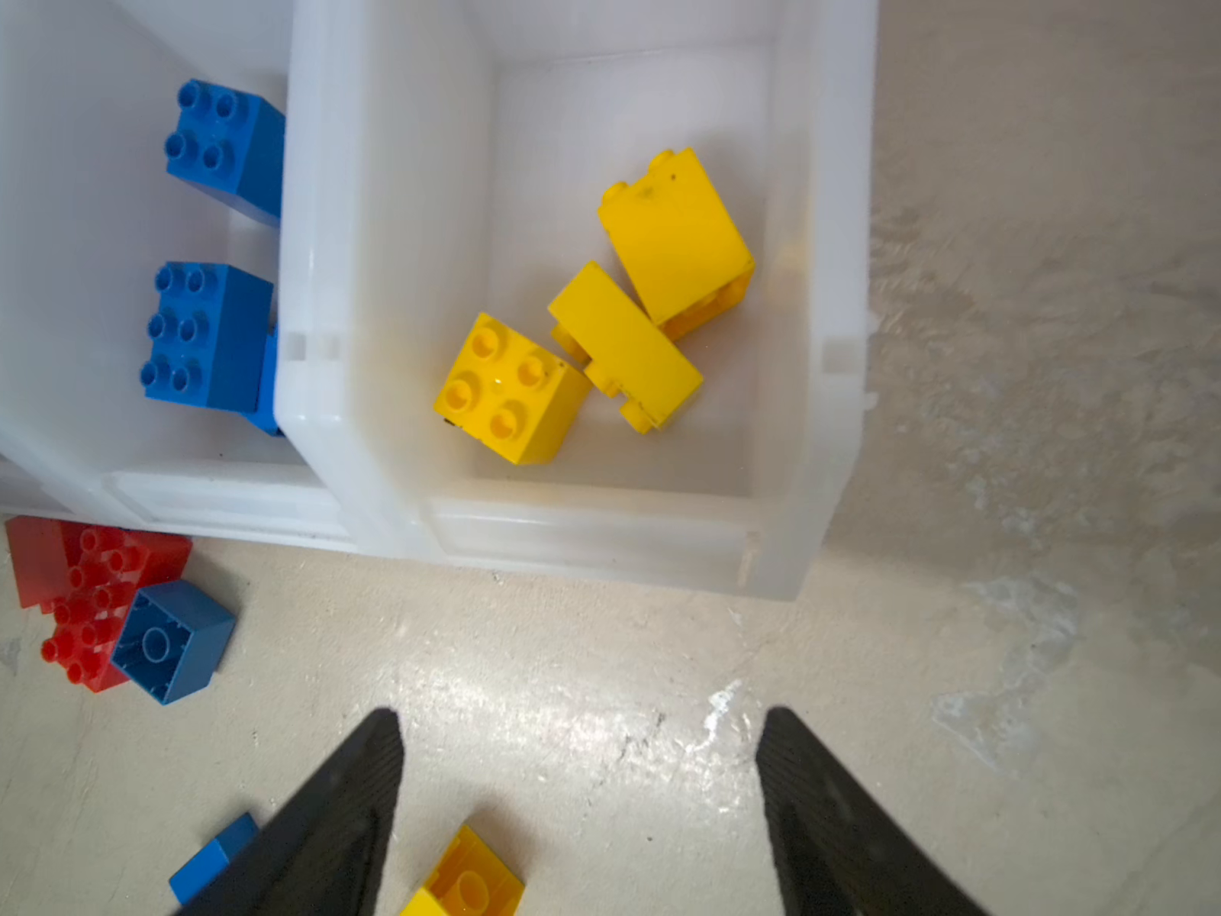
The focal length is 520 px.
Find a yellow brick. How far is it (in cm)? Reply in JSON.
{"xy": [678, 243], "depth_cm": 14.8}
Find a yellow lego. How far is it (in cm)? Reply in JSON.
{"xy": [515, 392], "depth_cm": 15.0}
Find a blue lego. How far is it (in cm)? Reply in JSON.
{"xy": [225, 144], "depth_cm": 17.2}
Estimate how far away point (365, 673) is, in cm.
20.8
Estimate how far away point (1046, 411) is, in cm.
15.7
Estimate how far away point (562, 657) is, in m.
0.19
